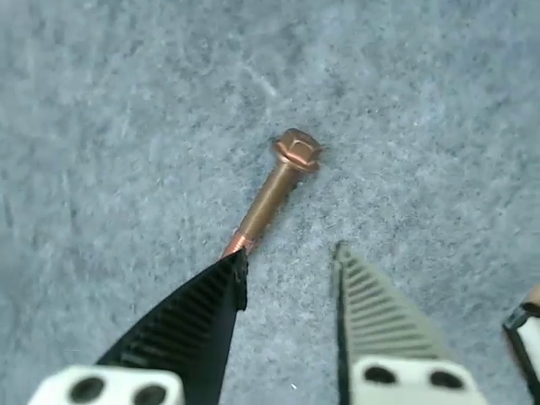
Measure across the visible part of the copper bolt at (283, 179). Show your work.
Actual size ≈ 5.6 cm
Endpoints: (253, 247), (305, 133)
Size in the image = √((305 - 253)² + (247 - 133)²) = 125 px
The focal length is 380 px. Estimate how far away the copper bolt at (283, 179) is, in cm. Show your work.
Depth = focal length · actual size / size in the image = 380 · 5.6 / 125 = 17.0 cm
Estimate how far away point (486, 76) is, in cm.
14.9
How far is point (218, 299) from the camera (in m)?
0.11
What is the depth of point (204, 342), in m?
0.09
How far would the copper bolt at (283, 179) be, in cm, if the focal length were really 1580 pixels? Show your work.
Depth = focal length · actual size / size in the image = 1580 · 5.6 / 125 = 70.8 cm
